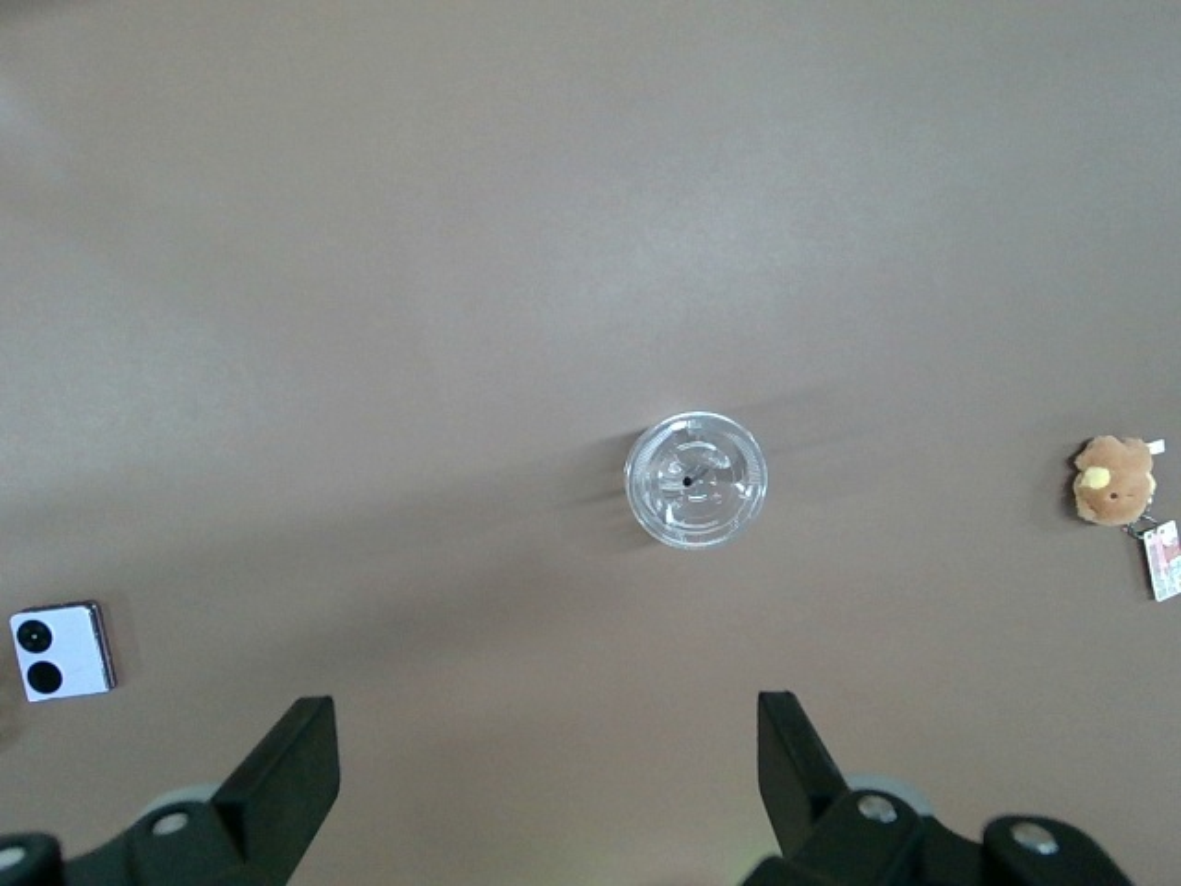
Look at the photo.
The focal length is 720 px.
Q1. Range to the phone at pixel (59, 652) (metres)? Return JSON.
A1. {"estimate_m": 0.646}

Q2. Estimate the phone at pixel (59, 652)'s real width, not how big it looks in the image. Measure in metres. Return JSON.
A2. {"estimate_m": 0.082}

